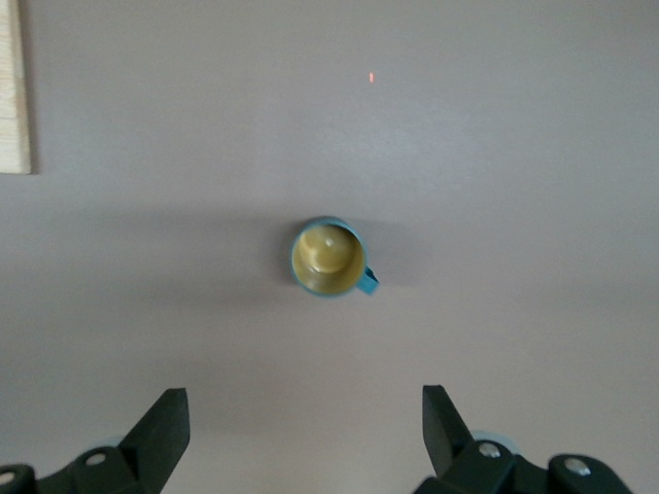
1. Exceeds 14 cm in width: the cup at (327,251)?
no
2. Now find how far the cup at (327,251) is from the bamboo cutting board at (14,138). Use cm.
39.8 cm
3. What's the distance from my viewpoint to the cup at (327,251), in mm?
510 mm
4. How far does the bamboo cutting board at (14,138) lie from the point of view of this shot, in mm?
470 mm
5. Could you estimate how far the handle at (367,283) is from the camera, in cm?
50.0 cm
